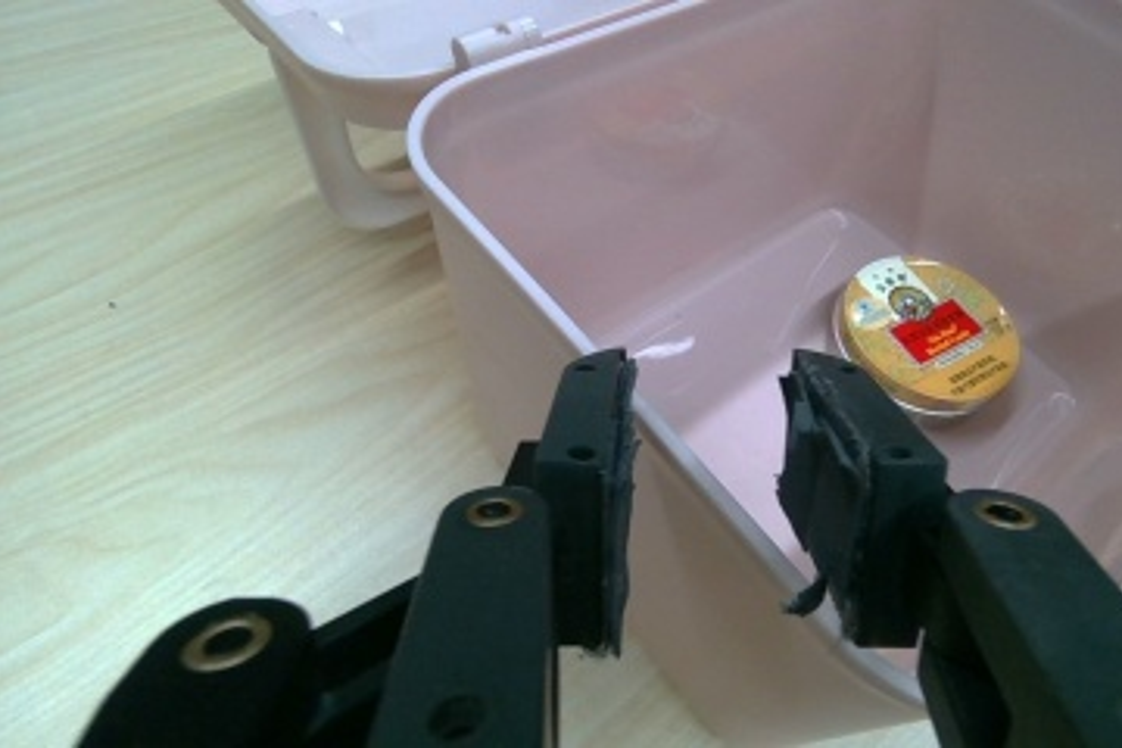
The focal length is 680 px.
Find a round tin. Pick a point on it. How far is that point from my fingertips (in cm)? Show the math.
Where the fingertips would meet: pixel (711, 419), depth: about 11.4 cm
Round tin: pixel (924, 322), depth: about 25.9 cm
Forward = object depth - fingertip depth = 25.9 - 11.4 = 14.5 cm
Right of the fingertips: about 9.4 cm
Down from the fingertips: about -2.7 cm
Distance = sqrt(forward^2 + right^2 + down^2) = sqrt(14.5^2 + 9.4^2 + (-2.7)^2) = 17.5 cm
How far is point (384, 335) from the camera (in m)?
0.260
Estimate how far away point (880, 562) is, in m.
0.077
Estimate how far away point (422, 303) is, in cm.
27.0
